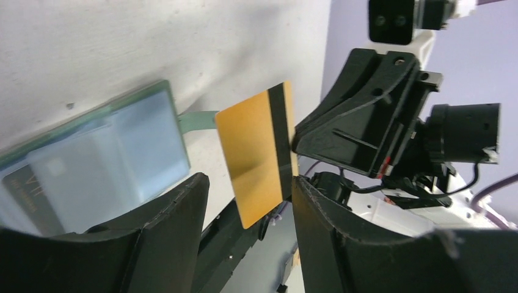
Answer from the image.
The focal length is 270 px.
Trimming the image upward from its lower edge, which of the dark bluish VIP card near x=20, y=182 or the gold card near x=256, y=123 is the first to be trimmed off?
The dark bluish VIP card.

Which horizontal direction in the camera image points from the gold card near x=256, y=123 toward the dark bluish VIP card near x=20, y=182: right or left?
Left.

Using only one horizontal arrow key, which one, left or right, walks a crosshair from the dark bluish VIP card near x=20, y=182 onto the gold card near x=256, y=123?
Right.

